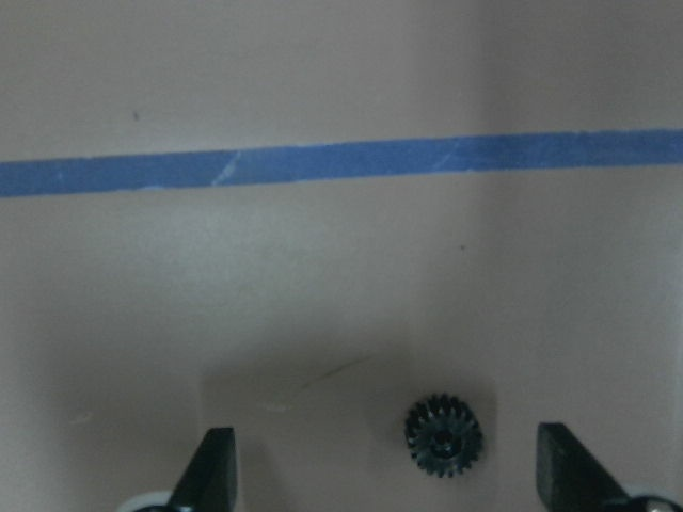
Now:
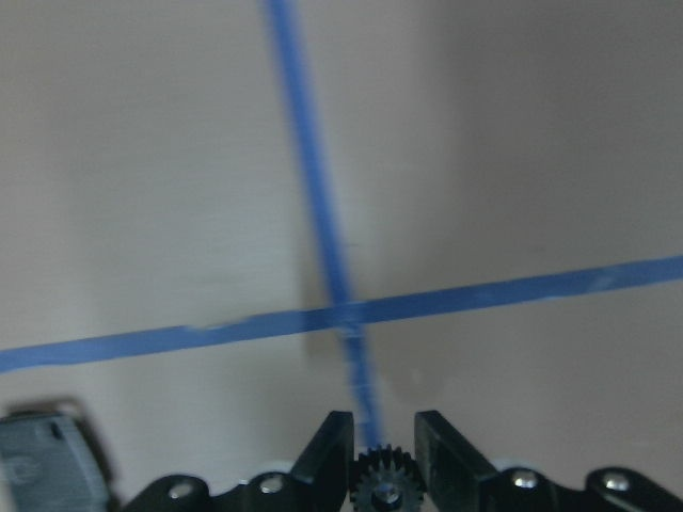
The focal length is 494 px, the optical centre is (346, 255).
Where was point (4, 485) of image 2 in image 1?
out of view
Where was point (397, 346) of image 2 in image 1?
out of view
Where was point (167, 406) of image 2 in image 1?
out of view
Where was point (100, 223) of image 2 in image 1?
out of view
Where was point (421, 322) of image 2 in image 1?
out of view
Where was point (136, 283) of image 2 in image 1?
out of view
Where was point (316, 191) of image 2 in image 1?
out of view
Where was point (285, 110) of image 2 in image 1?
out of view
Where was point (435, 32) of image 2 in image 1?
out of view
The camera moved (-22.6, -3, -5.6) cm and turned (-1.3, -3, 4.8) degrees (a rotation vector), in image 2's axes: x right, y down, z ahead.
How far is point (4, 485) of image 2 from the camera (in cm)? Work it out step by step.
Same point in image 1: out of view, so can't triangulate
Depth ~ 22.1 cm
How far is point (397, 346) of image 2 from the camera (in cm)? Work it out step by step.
Same point in image 1: out of view, so can't triangulate
Depth ~ 20.5 cm
